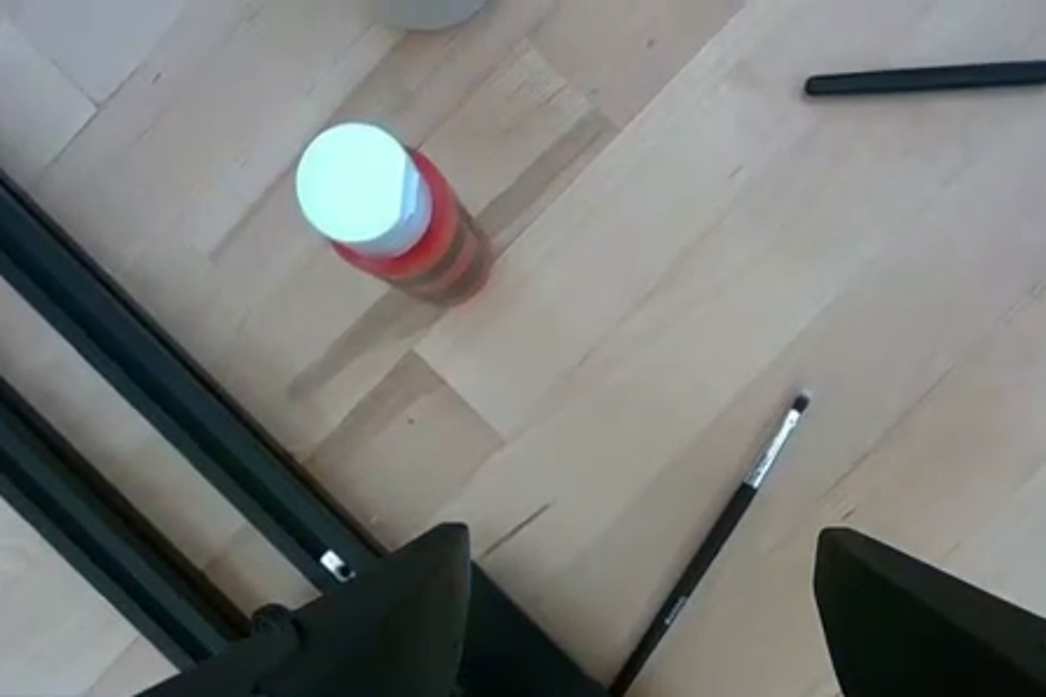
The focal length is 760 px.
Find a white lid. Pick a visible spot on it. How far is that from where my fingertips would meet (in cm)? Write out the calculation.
Where the fingertips would meet: pixel (641, 559), depth ≈ 11.0 cm
White lid: pixel (359, 183), depth ≈ 17.0 cm
Ahead = object depth - fingertip depth = 17.0 - 11.0 = 6.0 cm
Right of the fingertips ≈ -5.8 cm
Down from the fingertips ≈ -7.4 cm
Total distance = √(ahead² + right² + down²) = √(6.0² + (-5.8)² + (-7.4)²) = 11.2 cm
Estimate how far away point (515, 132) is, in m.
0.266
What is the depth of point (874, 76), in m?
0.257
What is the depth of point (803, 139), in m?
0.264
